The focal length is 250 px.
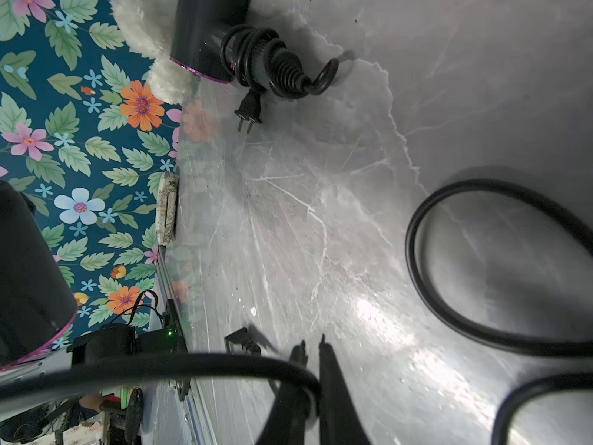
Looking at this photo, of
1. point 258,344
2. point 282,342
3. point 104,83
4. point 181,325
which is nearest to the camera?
point 282,342

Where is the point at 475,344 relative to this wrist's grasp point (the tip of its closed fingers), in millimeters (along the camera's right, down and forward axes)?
(78, 4, 17)

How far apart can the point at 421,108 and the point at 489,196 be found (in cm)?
5.7

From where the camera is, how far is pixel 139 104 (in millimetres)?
612

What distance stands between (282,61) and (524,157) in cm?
17.6

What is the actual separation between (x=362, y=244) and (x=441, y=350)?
6.8 cm

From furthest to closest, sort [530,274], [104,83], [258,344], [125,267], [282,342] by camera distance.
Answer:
[125,267] > [104,83] > [258,344] > [282,342] > [530,274]

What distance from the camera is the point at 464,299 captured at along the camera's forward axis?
0.12m

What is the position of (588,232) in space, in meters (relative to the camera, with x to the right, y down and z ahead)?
(0.105, 0.004, 0.085)

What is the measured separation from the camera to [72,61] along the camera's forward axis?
0.53 m

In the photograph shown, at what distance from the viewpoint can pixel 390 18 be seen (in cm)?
15.2

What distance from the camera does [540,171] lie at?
96mm

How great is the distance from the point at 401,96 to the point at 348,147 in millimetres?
45

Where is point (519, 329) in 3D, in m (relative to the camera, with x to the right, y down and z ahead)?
(0.092, 0.041, 0.100)

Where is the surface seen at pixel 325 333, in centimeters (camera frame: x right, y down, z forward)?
(2.3, 7.8, 19.0)

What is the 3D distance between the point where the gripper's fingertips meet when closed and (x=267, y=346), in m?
0.17

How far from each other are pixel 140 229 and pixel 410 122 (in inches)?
30.54

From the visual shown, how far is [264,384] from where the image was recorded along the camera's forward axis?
0.26 metres

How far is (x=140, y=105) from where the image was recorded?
61.3cm

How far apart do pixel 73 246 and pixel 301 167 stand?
723 mm

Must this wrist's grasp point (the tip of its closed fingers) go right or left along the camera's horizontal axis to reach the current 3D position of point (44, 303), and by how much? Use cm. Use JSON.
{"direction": "left", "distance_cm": 19.4}

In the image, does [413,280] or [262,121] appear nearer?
[413,280]

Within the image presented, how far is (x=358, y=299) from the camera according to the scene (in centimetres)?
16.6

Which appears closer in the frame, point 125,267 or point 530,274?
point 530,274

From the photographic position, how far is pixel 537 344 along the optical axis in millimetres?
95

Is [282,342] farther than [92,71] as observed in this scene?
No

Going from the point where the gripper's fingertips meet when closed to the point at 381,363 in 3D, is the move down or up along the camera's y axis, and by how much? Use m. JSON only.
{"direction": "down", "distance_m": 0.031}
